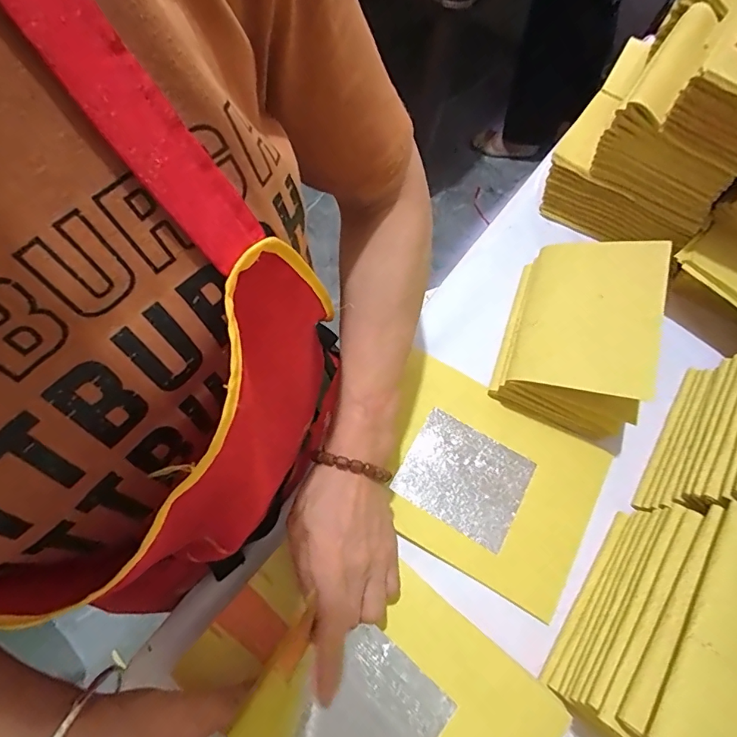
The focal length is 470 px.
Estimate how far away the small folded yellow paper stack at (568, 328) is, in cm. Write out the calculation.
Edges: (592, 241), (592, 440)
Actual size ≈ 18.4 cm
Size in pixels = 440 - 241 = 199 px
Distance = focal length · actual size / size in pixels = 470 · 18.4 / 199 = 43.5 cm
